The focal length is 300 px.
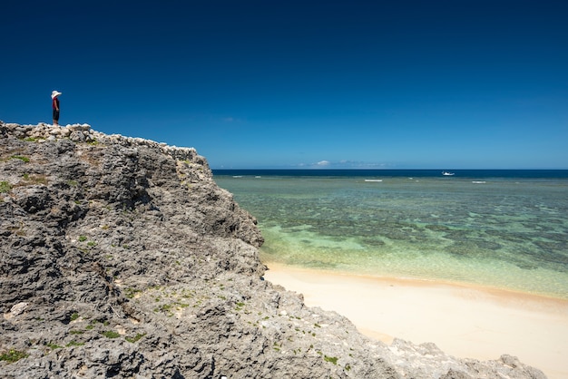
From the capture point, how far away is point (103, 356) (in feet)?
16.0

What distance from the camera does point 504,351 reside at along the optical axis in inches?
436

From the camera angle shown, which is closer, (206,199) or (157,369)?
(157,369)

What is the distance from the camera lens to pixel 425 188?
75750 millimetres

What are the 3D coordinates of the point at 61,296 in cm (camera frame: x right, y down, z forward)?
(-435, 210, 593)

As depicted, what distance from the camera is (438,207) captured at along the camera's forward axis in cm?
4272

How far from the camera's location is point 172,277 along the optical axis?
8.29 meters

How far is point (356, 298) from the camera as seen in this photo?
14898 mm

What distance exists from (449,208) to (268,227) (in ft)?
89.7

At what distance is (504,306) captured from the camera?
14602 millimetres

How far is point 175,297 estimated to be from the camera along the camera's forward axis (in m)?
7.54

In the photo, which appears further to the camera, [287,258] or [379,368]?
[287,258]

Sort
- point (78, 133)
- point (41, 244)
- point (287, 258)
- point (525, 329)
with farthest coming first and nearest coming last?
point (287, 258) > point (525, 329) > point (78, 133) > point (41, 244)

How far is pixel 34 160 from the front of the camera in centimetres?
828

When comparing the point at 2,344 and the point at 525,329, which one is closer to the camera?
the point at 2,344

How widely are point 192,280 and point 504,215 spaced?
40.0m

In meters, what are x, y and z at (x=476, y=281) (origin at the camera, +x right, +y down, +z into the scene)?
(11.22, 5.36, 17.69)

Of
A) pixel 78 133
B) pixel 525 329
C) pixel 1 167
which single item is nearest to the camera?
pixel 1 167

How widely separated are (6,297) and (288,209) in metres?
34.9

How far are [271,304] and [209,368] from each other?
2582mm

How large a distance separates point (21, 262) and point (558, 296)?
22.1m

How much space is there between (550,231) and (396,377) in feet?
101

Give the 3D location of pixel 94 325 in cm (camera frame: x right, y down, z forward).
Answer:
(-353, 253, 566)
